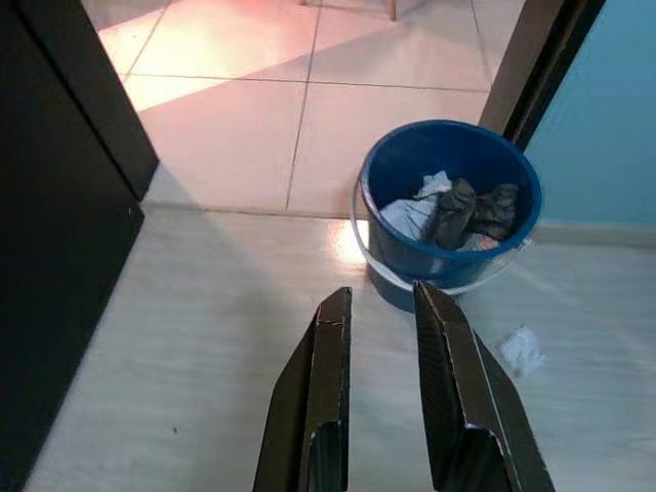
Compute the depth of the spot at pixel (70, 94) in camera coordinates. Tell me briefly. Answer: The distance from the camera to the spot at pixel (70, 94) is 67.7 centimeters.
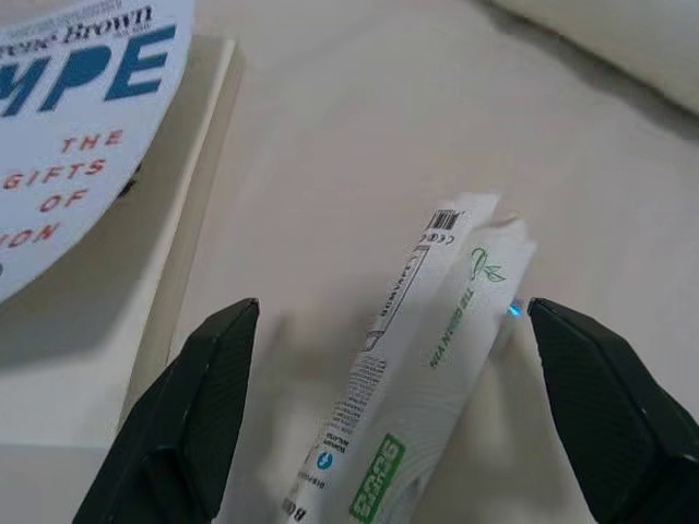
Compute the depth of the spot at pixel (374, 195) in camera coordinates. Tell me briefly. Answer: The distance from the camera to the spot at pixel (374, 195) is 17.5 centimeters.
